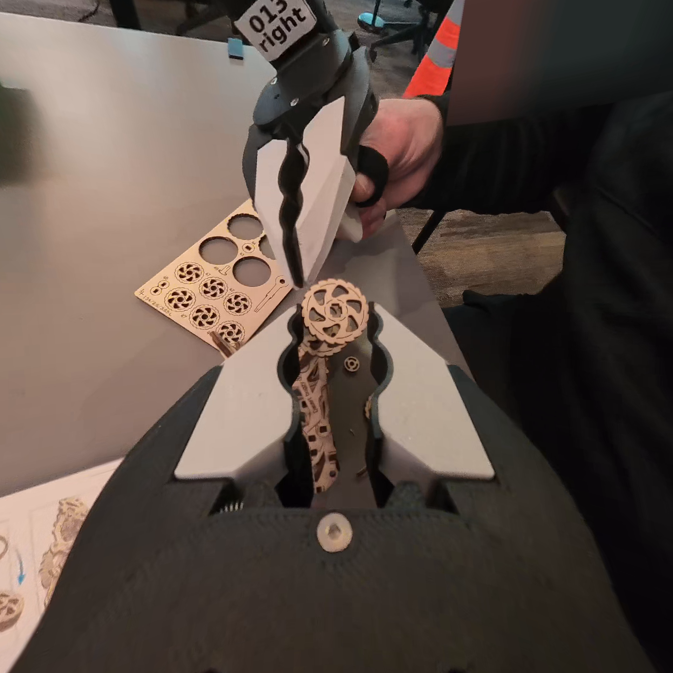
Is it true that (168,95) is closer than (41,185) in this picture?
No

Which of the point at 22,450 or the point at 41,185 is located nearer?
the point at 22,450

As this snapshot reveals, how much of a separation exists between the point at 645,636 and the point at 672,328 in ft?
0.68

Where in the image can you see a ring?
(351, 364)

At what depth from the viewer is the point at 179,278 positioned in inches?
8.99

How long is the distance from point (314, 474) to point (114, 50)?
51.5cm

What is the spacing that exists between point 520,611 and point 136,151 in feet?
1.29

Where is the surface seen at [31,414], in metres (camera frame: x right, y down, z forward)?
(-0.188, 0.048, 0.174)

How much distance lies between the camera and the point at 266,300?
0.24 metres

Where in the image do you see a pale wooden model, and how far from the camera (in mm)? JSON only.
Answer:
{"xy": [317, 419], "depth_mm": 162}

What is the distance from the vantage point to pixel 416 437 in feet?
0.23

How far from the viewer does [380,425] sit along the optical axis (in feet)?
0.24

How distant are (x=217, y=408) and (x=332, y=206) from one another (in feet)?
0.35

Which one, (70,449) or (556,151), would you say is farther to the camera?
(556,151)

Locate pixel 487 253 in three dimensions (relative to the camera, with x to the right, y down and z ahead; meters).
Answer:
(0.733, -0.402, 1.369)

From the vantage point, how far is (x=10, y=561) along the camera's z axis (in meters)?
0.13

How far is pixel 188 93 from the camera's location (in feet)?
1.08

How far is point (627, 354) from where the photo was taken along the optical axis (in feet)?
0.56

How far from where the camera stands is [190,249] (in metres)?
0.24
